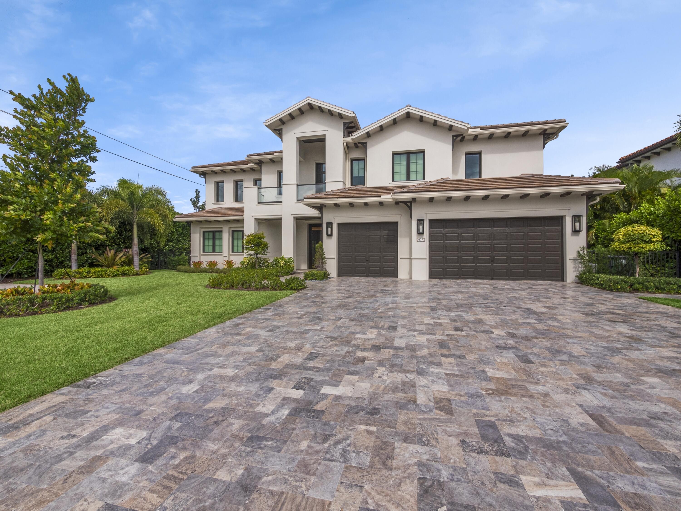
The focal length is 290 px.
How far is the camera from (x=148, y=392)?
322cm

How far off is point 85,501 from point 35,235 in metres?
8.75

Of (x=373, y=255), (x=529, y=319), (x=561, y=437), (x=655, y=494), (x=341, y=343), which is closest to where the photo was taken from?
(x=655, y=494)

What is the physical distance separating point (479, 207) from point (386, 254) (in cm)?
456

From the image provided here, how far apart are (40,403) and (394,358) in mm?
4037

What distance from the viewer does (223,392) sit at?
3184mm

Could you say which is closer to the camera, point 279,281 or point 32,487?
point 32,487

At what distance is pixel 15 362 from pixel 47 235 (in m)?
4.71

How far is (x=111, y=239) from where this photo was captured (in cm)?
1839

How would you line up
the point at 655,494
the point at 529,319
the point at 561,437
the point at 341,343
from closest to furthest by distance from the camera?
the point at 655,494
the point at 561,437
the point at 341,343
the point at 529,319

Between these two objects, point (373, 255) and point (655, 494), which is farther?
point (373, 255)

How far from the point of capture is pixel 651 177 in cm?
1438

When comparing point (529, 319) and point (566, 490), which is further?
point (529, 319)

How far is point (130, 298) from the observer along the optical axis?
920cm

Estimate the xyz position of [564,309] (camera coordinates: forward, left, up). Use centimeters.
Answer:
(692, -538, -130)

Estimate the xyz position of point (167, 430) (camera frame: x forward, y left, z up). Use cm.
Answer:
(252, 151, -153)

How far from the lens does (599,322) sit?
581 centimetres

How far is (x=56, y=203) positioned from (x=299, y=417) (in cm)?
897

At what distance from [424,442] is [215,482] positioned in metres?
1.58

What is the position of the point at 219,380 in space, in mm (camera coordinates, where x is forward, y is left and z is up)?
(3484, 1464, -1508)

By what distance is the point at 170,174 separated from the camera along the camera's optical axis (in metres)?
30.3

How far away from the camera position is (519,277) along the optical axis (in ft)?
39.8

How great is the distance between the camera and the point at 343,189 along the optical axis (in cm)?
1491
